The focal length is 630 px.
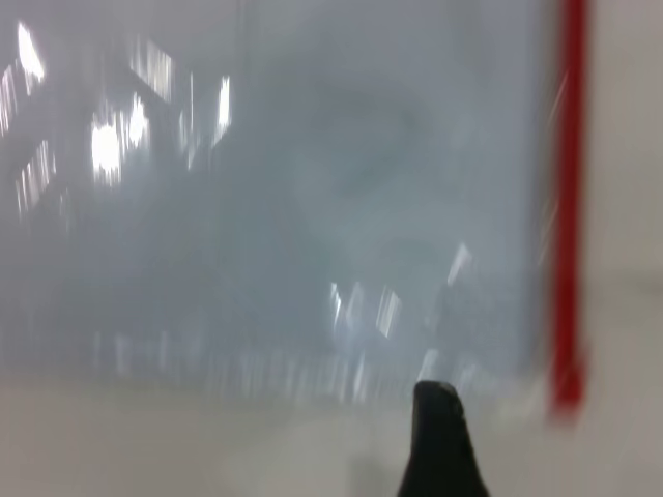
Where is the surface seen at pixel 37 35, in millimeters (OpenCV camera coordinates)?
(-108, -82, 239)

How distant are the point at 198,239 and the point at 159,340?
0.04 metres

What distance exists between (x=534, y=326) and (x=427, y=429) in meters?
0.12

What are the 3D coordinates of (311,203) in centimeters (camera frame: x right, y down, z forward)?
(-0.5, -1.8, 22.5)

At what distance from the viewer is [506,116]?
0.707 ft

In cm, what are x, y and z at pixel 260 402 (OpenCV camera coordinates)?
(-2.4, 5.4, 22.7)

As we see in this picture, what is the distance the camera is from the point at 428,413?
0.357 feet

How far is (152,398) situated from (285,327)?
2.21 inches

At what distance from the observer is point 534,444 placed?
0.702 ft

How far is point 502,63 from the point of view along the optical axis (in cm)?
21.5

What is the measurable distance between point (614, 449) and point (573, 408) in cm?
1.9

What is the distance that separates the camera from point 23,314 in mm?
240

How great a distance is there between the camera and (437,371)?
219 mm

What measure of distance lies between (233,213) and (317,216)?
3.1cm

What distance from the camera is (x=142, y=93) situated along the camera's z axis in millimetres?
234

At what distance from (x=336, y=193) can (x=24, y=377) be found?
0.14 m

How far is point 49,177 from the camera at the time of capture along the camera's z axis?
0.24 m

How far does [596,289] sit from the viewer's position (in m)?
0.21
